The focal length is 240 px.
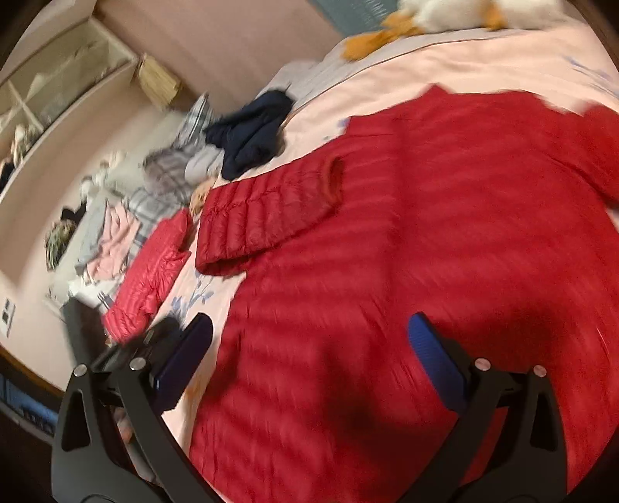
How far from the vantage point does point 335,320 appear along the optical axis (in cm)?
18.6

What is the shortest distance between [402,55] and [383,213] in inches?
15.57

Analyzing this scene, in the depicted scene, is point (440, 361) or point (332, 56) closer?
point (440, 361)

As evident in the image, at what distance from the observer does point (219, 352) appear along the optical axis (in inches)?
10.53

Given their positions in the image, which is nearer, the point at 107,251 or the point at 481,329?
the point at 481,329

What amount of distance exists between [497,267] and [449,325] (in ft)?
0.17

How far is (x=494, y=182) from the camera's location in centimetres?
15.3

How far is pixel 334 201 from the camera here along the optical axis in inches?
10.79

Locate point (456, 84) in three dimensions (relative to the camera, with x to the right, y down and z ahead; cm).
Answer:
(26.4, -29.3, 29.6)

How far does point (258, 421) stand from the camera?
0.16 m

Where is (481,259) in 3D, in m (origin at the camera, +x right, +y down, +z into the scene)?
(0.119, 0.009, 0.134)

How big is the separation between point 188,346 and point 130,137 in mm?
1775

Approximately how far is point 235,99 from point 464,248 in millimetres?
1601

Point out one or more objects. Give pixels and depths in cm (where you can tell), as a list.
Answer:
- wall shelf (58, 77)
- jacket (426, 232): 17.9 cm
- folded sleeve (271, 205): 33.4 cm

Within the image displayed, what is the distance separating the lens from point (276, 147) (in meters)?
0.60

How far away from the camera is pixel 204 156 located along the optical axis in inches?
33.44

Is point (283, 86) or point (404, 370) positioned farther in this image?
point (283, 86)

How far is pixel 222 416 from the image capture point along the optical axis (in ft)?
0.62
